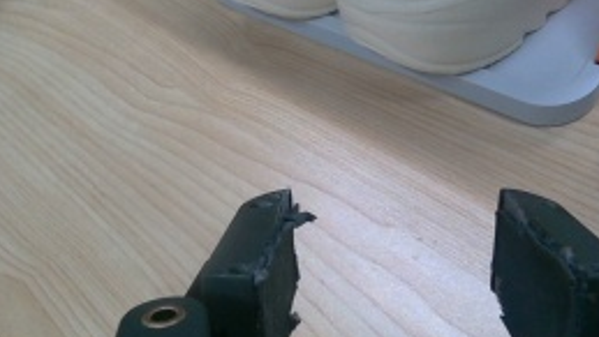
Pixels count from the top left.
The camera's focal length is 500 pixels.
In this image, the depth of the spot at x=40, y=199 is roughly 273 mm.
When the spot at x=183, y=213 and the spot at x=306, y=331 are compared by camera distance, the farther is the spot at x=183, y=213.
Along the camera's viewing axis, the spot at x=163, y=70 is 304 mm out.
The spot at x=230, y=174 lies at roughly 241 mm from the camera.
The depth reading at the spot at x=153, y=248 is 231 mm.
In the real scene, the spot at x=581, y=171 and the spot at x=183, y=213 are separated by 170 mm, point to point.
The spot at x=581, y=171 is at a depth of 183 mm.
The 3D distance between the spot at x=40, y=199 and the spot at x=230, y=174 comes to 106 mm.
